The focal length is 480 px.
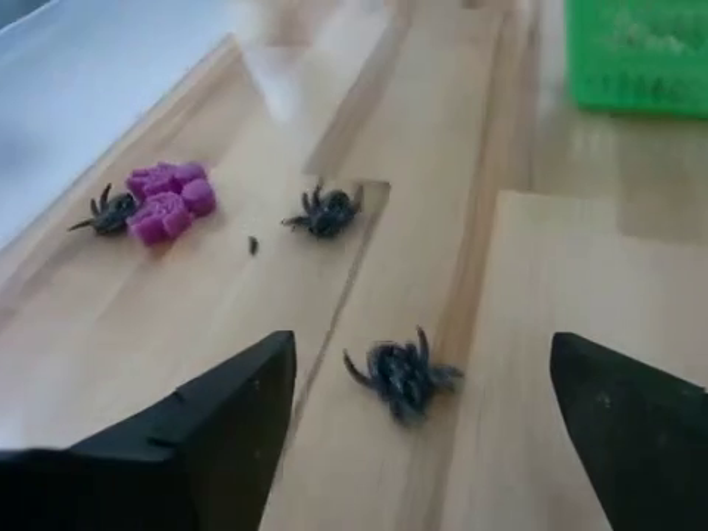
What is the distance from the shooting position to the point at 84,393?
0.501ft

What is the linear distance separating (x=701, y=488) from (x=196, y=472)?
6.7cm

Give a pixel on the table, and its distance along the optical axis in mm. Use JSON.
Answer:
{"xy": [614, 297], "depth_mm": 144}

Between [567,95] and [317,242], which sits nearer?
[317,242]

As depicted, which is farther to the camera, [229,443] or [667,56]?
[667,56]

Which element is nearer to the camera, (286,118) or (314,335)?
(314,335)

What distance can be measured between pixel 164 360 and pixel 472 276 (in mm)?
104

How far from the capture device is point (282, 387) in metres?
0.096

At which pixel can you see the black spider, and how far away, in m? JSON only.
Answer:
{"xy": [403, 375], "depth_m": 0.136}

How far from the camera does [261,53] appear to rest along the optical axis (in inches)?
11.98

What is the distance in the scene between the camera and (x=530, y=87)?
0.232 metres

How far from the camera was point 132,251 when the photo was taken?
0.195 meters

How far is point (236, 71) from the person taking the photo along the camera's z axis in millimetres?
293

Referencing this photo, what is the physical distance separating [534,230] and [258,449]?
0.410 feet

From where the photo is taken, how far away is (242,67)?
11.61 inches

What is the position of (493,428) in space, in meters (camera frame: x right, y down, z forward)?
(0.037, 0.043, 0.124)

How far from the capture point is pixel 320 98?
0.256 metres

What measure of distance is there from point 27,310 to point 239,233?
0.081 m

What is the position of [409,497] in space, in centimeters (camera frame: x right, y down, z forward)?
(1.4, 5.7, 11.6)
